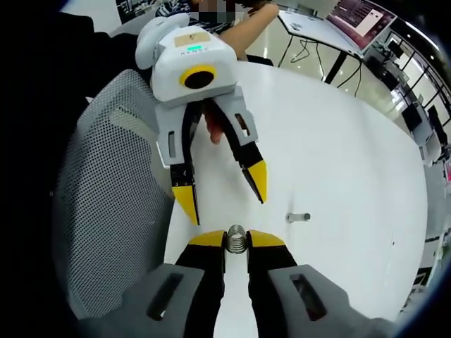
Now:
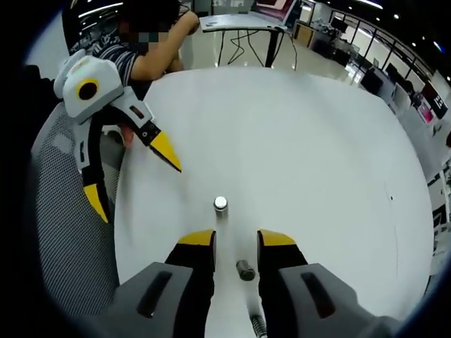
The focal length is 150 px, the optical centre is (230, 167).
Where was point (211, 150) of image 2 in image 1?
[283, 163]
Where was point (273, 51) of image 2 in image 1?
[338, 67]
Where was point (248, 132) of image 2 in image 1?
[314, 154]
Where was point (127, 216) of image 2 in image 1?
hidden
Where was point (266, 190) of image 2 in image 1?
[317, 211]
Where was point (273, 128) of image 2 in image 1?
[332, 157]
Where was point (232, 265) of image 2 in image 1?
hidden
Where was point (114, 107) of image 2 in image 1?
[216, 104]
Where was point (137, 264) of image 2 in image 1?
hidden
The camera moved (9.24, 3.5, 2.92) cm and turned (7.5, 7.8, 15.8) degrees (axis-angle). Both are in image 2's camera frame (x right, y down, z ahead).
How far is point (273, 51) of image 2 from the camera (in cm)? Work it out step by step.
Match in image 1: (338, 67)
Lens distortion: too large to triangulate
Depth: about 54.0 cm
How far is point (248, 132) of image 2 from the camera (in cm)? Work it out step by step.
Match in image 1: (314, 154)
Lens distortion: too large to triangulate
Depth: about 26.3 cm
